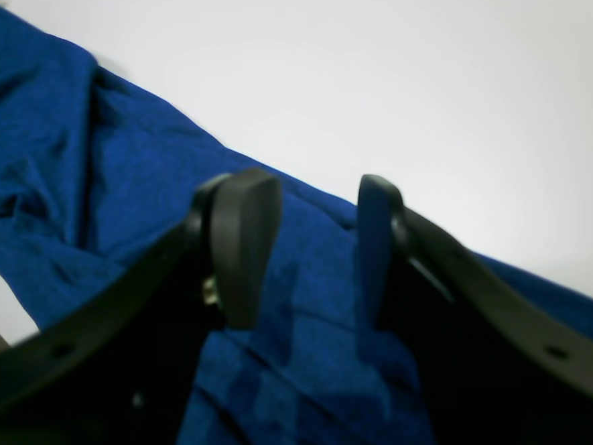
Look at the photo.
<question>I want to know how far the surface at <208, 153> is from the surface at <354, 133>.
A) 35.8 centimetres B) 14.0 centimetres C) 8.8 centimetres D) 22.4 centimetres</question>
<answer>C)</answer>
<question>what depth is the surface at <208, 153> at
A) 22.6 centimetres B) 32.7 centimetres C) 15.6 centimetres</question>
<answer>A)</answer>
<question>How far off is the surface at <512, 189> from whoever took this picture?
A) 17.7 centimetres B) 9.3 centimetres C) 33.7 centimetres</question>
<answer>A)</answer>
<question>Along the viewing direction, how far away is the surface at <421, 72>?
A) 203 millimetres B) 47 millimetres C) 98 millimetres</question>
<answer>A)</answer>
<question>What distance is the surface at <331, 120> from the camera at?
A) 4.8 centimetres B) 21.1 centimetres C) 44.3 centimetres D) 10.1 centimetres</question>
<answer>B)</answer>
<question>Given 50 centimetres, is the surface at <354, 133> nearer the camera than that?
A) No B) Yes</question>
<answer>B)</answer>
